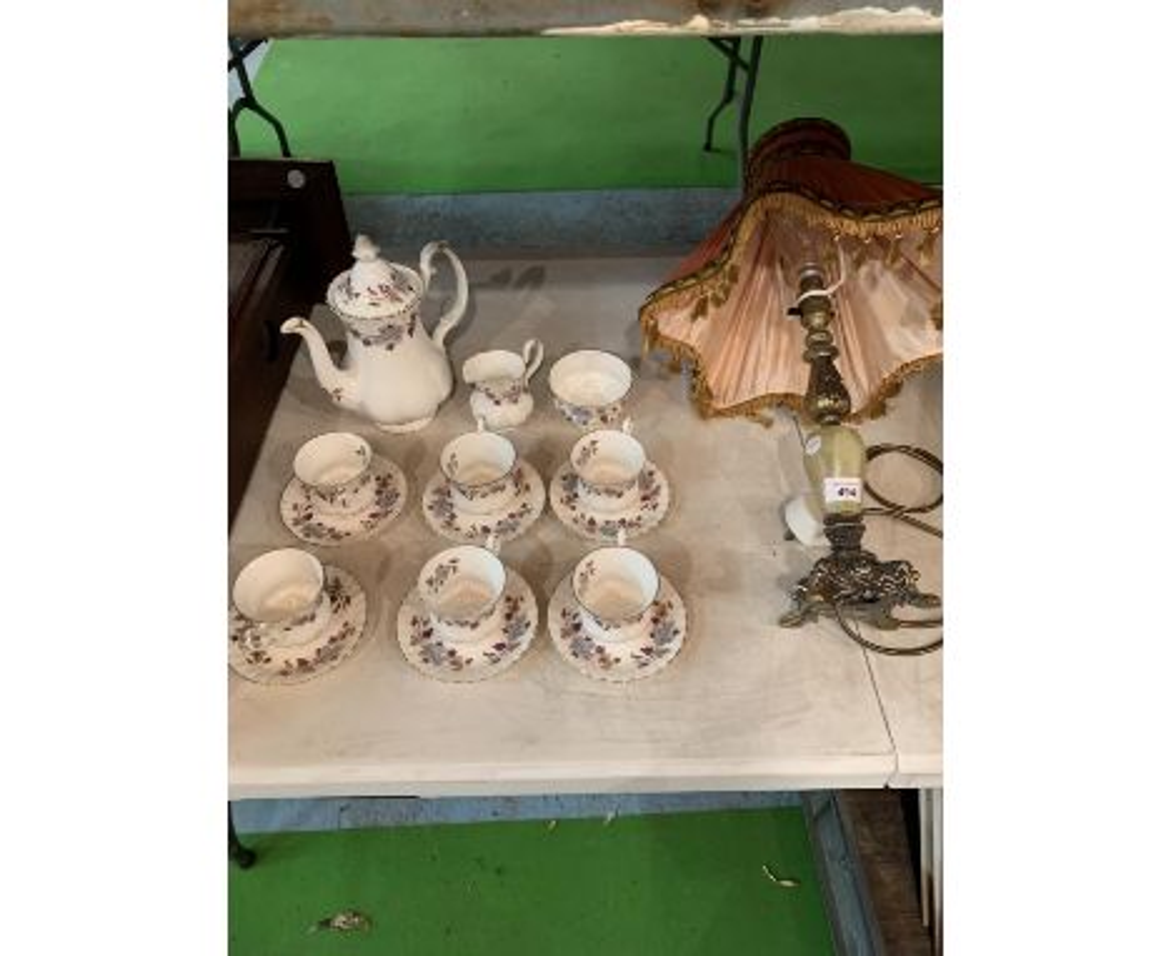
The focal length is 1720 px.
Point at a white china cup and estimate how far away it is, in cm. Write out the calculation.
Location: (281, 599)
Endpoints: (273, 646), (291, 549)
Size in the image = sqrt((291 - 273)^2 + (646 - 549)^2) = 99 px
Real size ≈ 9.5 cm
Depth = focal length * real size / size in the image = 1720 * 9.5 / 99 = 165.1 cm
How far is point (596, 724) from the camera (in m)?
1.55
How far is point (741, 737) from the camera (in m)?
1.53
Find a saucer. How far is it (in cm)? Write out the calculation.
Location: (476, 651)
Endpoints: (404, 651), (539, 621)
Size in the image = sqrt((539 - 404)^2 + (651 - 621)^2) = 138 px
Real size ≈ 12.9 cm
Depth = focal length * real size / size in the image = 1720 * 12.9 / 138 = 160.8 cm
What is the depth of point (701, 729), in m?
1.54
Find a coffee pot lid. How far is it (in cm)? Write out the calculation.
Location: (374, 286)
Endpoints: (331, 286), (421, 286)
Size in the image = 421 - 331 = 90 px
Real size ≈ 9.0 cm
Depth = focal length * real size / size in the image = 1720 * 9.0 / 90 = 172.0 cm
